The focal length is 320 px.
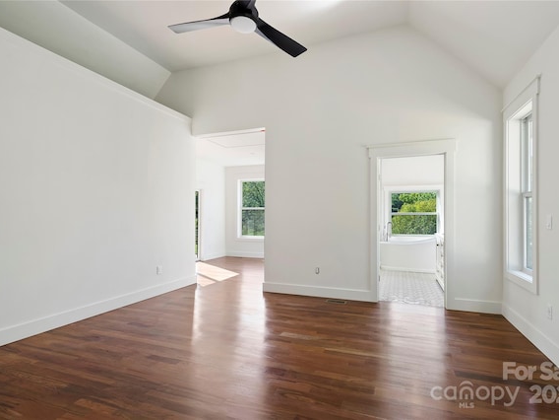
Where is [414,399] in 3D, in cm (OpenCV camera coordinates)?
(85, 118, 195)

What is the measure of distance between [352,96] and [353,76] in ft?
0.89

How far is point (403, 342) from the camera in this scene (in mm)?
2858

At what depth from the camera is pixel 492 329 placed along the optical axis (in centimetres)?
317

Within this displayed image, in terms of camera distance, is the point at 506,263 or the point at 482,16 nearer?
the point at 482,16

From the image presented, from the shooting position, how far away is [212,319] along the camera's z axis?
3.53 m

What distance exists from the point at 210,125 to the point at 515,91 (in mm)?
4119

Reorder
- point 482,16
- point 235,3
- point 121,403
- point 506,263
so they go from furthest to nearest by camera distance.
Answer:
point 506,263 > point 482,16 > point 235,3 > point 121,403

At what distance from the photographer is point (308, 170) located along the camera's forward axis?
15.1 ft

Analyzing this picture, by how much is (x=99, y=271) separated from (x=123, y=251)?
40 cm

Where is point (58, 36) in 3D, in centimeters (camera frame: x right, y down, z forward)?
(-257, -201, 378)

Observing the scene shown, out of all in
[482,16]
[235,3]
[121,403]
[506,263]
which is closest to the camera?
[121,403]

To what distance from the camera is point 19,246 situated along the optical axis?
3042 millimetres

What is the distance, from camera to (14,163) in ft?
9.86

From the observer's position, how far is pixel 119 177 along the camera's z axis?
4.12 meters

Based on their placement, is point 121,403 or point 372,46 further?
point 372,46

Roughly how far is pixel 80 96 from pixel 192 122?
1.92 metres

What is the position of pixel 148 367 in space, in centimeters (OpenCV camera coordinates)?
(-99, 119, 244)

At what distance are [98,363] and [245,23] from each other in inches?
116

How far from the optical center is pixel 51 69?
132 inches

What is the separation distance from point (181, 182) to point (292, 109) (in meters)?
2.12

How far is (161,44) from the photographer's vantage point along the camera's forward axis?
458cm
